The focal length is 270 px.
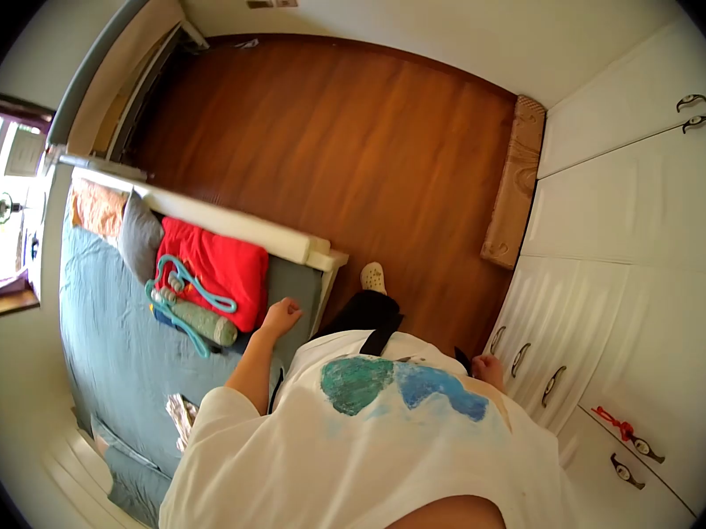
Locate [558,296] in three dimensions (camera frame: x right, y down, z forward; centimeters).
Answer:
(69.6, 10.3, 72.3)

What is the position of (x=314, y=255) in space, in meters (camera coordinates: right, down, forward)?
(-0.113, -0.028, 0.804)

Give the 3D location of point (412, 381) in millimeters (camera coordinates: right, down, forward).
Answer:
(60, 120, 255)

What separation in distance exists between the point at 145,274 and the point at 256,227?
497 mm

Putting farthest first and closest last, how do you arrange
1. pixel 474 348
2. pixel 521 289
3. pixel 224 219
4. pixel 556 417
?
pixel 474 348 > pixel 521 289 > pixel 224 219 > pixel 556 417

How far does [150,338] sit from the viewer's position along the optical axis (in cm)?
90.7

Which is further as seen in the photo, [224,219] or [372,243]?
[372,243]

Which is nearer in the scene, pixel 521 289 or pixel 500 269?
pixel 521 289

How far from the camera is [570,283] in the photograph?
2.237 ft

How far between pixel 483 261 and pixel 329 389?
1.161 meters

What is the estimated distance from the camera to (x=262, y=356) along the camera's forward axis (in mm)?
439

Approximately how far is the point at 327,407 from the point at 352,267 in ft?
3.398

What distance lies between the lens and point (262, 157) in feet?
4.190

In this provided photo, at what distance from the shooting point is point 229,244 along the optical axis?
2.392 ft

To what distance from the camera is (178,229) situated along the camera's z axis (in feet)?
2.490

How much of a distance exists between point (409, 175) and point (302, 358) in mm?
1032

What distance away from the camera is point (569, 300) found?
25.67 inches

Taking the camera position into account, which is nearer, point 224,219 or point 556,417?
point 556,417

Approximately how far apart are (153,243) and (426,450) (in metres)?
0.953

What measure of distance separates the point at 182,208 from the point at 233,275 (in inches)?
13.64

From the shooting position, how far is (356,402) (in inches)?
8.69

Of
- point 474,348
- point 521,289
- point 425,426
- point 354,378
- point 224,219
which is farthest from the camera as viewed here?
point 474,348

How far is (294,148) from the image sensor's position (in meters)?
1.258
